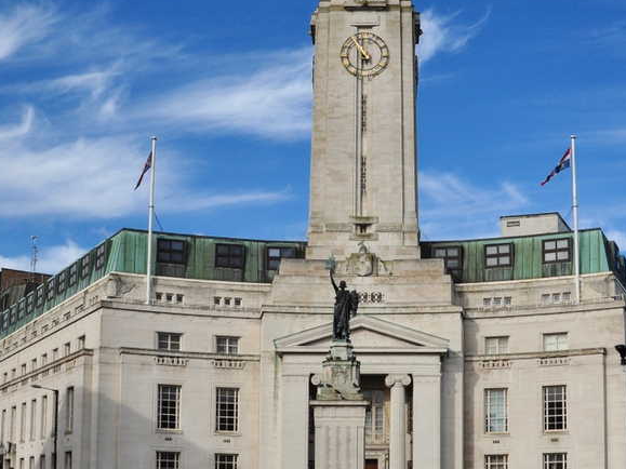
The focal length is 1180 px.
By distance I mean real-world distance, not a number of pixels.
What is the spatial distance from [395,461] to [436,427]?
11.5 feet

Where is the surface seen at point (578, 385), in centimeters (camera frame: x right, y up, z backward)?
(1735, -985, -7645)

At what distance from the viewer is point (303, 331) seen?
7944 cm

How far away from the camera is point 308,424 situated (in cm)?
7878

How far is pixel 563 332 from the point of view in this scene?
79.1 meters

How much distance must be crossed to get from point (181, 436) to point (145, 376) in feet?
15.4

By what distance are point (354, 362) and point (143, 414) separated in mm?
33730

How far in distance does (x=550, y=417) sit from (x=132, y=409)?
91.3 feet

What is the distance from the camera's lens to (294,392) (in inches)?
3093

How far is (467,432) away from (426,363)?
227 inches

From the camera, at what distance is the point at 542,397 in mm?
77606

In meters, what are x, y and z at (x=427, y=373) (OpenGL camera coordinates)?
(7.60, -9.22, -78.14)

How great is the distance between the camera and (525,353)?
78436 millimetres

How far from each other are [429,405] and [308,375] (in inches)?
326

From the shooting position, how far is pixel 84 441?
79246 mm

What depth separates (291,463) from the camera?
77781 millimetres

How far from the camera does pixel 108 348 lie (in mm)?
80088

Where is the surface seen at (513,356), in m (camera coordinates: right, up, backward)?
(13.45, -8.19, -78.97)
